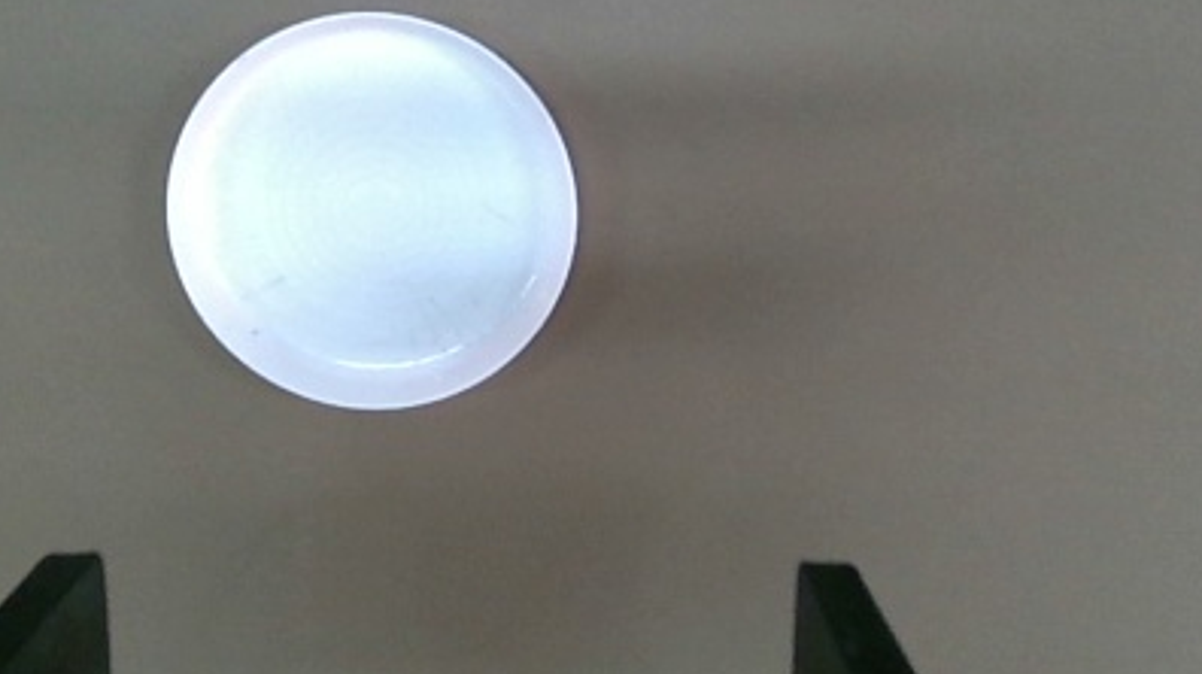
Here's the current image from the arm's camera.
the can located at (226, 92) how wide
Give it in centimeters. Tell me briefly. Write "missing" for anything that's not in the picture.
missing

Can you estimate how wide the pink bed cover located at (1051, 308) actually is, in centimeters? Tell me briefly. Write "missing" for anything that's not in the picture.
missing

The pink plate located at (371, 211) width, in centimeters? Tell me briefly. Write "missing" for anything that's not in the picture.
18.5 centimetres or so.

